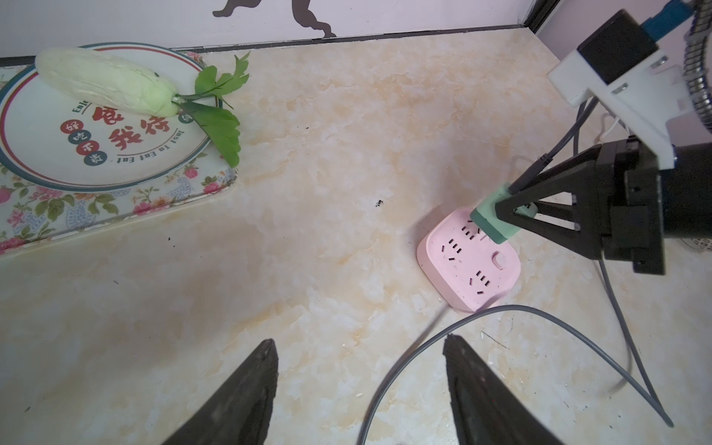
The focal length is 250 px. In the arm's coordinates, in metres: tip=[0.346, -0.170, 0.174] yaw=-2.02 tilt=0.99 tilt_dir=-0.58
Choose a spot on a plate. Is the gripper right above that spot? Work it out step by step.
Plate: pixel (75, 145)
Spot straight below the gripper: (326, 357)
Error right in the image: about -0.269 m
Error up in the image: about 0.178 m
Image right, in the arm's axes = (cos(yaw), sin(yaw)) = (cos(-2.02), sin(-2.02)) = (-0.434, -0.901)
Image up, in the arm's axes = (-sin(yaw), cos(yaw)) = (0.901, -0.434)
Move = error right * image right + error up * image up = -0.269 * (-0.434, -0.901) + 0.178 * (0.901, -0.434) = (0.277, 0.165) m
Goal = tip + move = (0.346, -0.170) + (0.277, 0.165) = (0.623, -0.005) m
Length of the move = sqrt(0.277^2 + 0.165^2) = 0.322 m
Lined up (within 0.02 m)? 0.322 >= 0.02, so no
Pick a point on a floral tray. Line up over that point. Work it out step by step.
Floral tray: pixel (80, 215)
Spot straight below the gripper: (326, 357)
Error right in the image: about -0.238 m
Error up in the image: about 0.109 m
Image right, in the arm's axes = (cos(yaw), sin(yaw)) = (cos(-2.02), sin(-2.02)) = (-0.434, -0.901)
Image up, in the arm's axes = (-sin(yaw), cos(yaw)) = (0.901, -0.434)
Move = error right * image right + error up * image up = -0.238 * (-0.434, -0.901) + 0.109 * (0.901, -0.434) = (0.202, 0.167) m
Goal = tip + move = (0.346, -0.170) + (0.202, 0.167) = (0.548, -0.003) m
Length of the move = sqrt(0.202^2 + 0.167^2) = 0.262 m
Lined up already (within 0.02 m)? 0.262 >= 0.02, so no
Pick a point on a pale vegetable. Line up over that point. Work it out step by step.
Pale vegetable: pixel (95, 76)
Spot straight below the gripper: (326, 357)
Error right in the image: about -0.246 m
Error up in the image: about 0.228 m
Image right, in the arm's axes = (cos(yaw), sin(yaw)) = (cos(-2.02), sin(-2.02)) = (-0.434, -0.901)
Image up, in the arm's axes = (-sin(yaw), cos(yaw)) = (0.901, -0.434)
Move = error right * image right + error up * image up = -0.246 * (-0.434, -0.901) + 0.228 * (0.901, -0.434) = (0.312, 0.123) m
Goal = tip + move = (0.346, -0.170) + (0.312, 0.123) = (0.658, -0.047) m
Length of the move = sqrt(0.312^2 + 0.123^2) = 0.335 m
Lined up already (within 0.02 m)? 0.335 >= 0.02, so no
